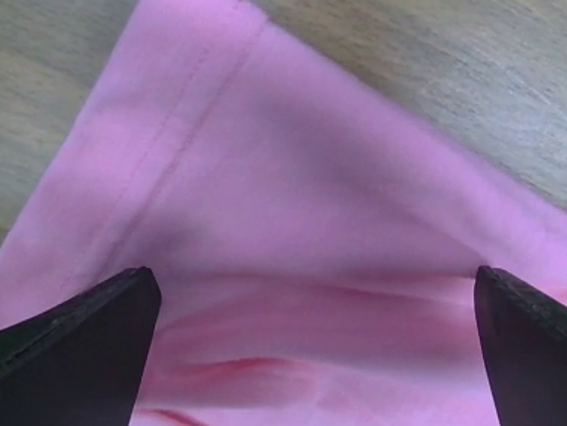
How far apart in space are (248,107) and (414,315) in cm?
7.2

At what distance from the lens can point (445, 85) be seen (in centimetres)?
14.5

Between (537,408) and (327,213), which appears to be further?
(327,213)

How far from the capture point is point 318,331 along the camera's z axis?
16.1 cm

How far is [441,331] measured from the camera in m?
0.16

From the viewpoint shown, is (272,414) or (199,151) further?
(272,414)

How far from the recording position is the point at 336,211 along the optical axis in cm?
15.3

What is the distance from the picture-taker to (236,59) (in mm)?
143

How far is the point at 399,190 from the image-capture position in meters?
0.15

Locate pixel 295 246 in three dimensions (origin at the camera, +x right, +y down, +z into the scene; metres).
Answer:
(0.003, 0.009, 0.155)

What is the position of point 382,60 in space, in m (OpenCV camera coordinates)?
(0.024, -0.037, 0.143)

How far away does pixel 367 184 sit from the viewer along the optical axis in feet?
0.50

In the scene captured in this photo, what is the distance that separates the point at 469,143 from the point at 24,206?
11.4 cm

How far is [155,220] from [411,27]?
8.0cm

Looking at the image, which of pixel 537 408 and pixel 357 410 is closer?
pixel 537 408

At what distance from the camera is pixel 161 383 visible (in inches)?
6.42

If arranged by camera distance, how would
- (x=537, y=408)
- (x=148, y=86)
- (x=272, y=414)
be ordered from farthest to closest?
(x=272, y=414)
(x=148, y=86)
(x=537, y=408)

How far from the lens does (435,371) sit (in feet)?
0.54

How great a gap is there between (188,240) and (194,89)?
3.8 cm

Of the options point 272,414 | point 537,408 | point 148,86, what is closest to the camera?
point 537,408

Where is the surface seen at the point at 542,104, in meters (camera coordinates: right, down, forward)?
(0.067, -0.028, 0.147)

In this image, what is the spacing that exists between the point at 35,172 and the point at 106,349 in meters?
0.05

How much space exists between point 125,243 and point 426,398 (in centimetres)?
9.6
